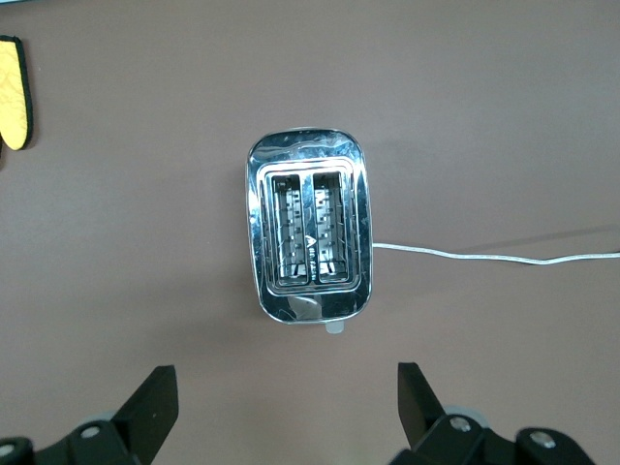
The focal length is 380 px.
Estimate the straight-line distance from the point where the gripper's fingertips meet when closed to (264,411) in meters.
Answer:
0.584

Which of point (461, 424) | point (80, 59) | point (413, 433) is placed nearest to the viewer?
point (461, 424)

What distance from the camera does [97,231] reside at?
651mm

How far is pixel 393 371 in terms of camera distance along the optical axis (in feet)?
2.212

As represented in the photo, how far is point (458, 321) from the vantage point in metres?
0.667

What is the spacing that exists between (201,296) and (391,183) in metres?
0.387

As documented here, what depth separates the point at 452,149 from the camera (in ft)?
2.110

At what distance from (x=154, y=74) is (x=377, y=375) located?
65.4 cm

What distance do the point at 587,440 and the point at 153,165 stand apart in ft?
3.046

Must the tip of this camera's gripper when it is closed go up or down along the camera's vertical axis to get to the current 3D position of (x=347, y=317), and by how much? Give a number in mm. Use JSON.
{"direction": "down", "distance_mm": 47}

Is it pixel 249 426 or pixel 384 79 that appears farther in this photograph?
pixel 249 426

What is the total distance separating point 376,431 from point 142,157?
643 millimetres

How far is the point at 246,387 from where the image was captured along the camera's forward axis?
0.676 meters

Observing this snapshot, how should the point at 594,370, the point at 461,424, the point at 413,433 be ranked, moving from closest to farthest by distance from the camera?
the point at 461,424, the point at 413,433, the point at 594,370

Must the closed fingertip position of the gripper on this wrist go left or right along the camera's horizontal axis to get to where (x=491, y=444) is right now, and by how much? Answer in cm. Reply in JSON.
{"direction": "right", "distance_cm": 6.0}

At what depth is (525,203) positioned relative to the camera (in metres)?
0.651

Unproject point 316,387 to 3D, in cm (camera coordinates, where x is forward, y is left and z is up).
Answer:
(67.6, -0.7, -27.9)

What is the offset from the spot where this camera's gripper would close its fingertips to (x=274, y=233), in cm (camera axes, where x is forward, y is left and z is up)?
(31.4, 3.7, 6.0)

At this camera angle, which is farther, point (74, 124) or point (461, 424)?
point (74, 124)

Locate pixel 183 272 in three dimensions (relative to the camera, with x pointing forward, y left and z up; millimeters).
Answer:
(658, 226, -68)

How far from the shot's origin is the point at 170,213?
2.132 feet

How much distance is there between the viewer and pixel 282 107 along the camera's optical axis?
636 mm

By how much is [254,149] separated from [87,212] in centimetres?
37.1

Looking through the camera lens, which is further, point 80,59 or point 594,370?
point 594,370

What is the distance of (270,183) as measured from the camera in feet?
1.546

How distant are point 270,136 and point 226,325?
0.361 m

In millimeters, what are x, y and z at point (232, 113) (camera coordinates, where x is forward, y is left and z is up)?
(637, 135, 205)
